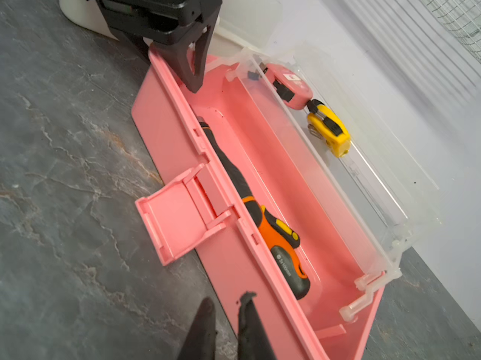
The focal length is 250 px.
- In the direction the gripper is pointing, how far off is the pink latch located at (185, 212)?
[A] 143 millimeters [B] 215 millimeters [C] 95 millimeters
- C
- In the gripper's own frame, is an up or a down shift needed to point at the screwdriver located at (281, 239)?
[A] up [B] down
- B
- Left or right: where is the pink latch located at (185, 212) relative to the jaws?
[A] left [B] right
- A
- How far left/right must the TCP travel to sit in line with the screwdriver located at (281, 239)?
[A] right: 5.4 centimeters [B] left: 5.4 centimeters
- A
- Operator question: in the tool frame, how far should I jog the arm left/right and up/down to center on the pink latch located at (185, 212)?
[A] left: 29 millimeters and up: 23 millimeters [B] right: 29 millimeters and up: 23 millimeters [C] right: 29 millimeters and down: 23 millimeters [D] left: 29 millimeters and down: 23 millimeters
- D
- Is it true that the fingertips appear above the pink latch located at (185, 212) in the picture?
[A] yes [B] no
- B
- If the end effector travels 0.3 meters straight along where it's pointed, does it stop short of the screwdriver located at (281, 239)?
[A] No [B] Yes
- A
